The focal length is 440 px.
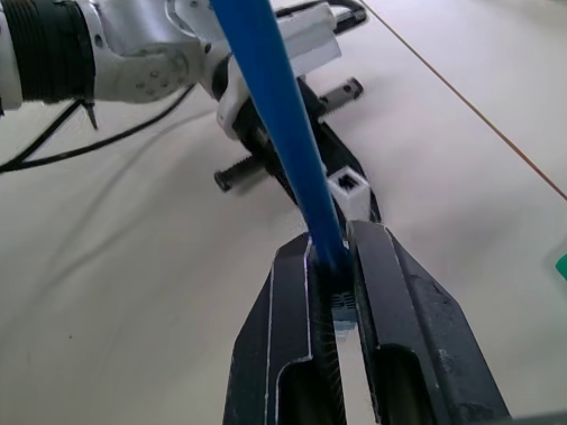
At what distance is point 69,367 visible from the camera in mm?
271

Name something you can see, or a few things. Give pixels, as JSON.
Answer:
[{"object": "thin bright blue cable", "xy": [270, 100]}]

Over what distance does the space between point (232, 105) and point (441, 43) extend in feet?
0.700

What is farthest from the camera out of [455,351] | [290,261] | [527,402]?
[527,402]

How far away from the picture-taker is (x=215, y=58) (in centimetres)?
29.5

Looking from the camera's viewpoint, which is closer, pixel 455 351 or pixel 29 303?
pixel 455 351

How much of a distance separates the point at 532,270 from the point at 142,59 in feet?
0.880

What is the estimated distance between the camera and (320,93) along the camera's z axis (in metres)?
0.362

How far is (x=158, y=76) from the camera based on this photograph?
292 mm

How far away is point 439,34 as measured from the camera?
390mm

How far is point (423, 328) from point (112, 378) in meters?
0.251

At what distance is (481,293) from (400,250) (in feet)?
0.636

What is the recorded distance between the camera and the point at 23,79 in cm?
25.6

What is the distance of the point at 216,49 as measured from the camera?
11.47 inches

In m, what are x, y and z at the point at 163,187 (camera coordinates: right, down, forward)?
(-0.094, -0.019, 0.352)

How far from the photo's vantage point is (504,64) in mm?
356

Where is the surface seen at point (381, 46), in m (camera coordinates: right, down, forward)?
(0.088, -0.150, 0.400)

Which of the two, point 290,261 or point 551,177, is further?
point 551,177
